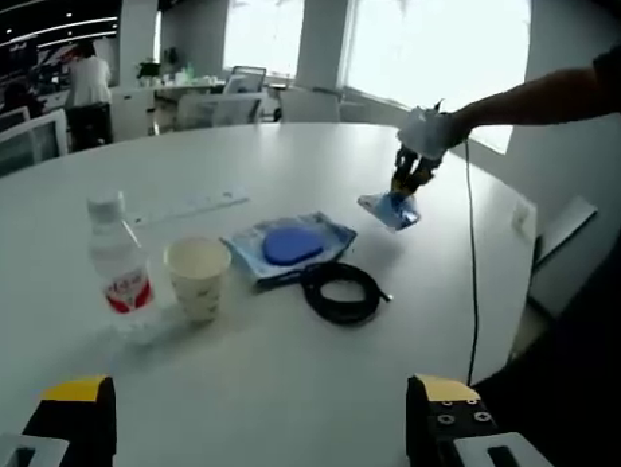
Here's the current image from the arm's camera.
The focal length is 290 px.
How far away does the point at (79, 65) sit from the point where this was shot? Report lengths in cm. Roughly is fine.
around 164 centimetres
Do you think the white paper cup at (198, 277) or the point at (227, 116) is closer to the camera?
the white paper cup at (198, 277)
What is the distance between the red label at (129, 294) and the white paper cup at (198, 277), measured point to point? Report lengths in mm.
around 73 millimetres
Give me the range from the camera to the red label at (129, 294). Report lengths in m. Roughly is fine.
around 0.22 metres
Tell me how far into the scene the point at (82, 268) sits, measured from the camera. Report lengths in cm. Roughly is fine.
around 34 centimetres
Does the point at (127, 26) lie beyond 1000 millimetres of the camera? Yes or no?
yes
